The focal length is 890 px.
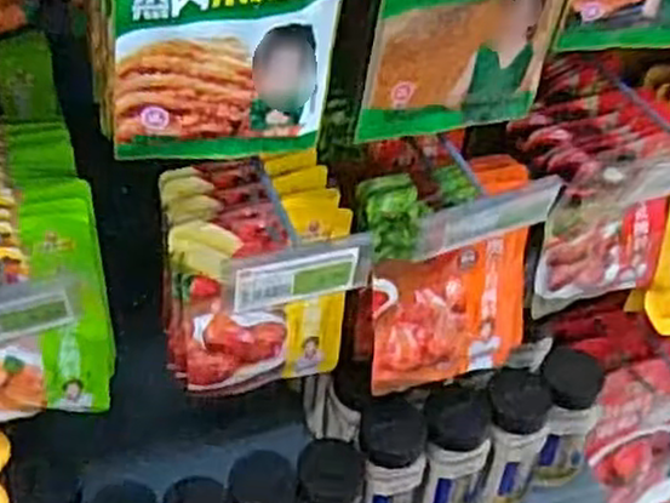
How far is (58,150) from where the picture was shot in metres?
0.642

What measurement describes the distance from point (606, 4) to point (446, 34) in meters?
0.142

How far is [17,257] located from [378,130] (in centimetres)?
24.8

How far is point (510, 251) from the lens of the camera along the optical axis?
0.683 metres

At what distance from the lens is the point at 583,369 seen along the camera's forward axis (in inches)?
31.10

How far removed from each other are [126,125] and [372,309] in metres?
0.247

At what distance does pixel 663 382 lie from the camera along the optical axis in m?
0.946

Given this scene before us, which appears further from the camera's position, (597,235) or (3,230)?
(597,235)

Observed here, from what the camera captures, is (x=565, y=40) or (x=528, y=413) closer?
(x=565, y=40)

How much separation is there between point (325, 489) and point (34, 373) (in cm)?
24.8

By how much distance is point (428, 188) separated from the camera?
2.109 feet

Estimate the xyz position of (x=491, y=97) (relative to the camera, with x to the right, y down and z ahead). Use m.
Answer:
(0.105, -0.104, 0.604)

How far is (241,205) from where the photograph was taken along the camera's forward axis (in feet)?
2.015

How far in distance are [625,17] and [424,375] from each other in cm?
30.6

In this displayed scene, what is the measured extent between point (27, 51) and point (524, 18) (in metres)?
0.394

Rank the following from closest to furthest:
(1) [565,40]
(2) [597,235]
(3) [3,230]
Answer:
1. (3) [3,230]
2. (1) [565,40]
3. (2) [597,235]

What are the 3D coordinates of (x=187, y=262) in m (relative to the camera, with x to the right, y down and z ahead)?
(-0.101, 0.007, 0.602)

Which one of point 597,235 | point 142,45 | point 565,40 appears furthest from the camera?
point 597,235

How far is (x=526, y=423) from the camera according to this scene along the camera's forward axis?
2.542ft

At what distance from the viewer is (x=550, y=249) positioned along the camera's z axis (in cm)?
74.7

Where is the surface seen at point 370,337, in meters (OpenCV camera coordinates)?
(0.026, 0.066, 0.700)

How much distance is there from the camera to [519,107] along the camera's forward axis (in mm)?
629
